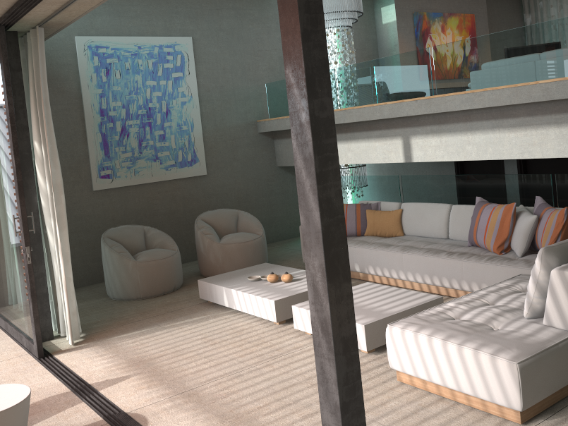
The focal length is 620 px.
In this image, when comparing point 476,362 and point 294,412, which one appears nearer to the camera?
point 476,362

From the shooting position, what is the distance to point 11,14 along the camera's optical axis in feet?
16.0

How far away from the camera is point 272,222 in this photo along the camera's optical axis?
10028 mm

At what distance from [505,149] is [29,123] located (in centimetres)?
489

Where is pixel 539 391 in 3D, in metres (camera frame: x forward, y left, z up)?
(3.56, -1.41, -0.98)

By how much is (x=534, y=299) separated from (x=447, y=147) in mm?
3481

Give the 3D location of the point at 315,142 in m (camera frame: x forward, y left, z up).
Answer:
(2.28, -0.11, 0.26)

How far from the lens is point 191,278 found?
26.6 feet

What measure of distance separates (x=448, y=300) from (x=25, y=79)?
4608 millimetres

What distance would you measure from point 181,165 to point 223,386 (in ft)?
16.3

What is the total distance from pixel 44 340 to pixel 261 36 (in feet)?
19.0

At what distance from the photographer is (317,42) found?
7.45 ft

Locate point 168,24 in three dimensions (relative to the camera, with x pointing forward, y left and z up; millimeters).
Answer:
(8797, 1665, 2725)

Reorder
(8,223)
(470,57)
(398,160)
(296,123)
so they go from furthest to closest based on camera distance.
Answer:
1. (398,160)
2. (470,57)
3. (8,223)
4. (296,123)

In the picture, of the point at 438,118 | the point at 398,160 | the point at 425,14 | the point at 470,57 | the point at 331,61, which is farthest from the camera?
the point at 425,14

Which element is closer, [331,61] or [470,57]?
[470,57]

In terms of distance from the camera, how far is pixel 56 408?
453 cm

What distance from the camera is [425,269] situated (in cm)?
620

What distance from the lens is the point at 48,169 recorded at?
5.75m

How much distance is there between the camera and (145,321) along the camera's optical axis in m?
6.38

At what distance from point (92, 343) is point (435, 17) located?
865cm

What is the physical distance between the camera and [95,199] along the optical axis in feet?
27.3

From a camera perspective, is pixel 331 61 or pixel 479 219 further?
pixel 331 61
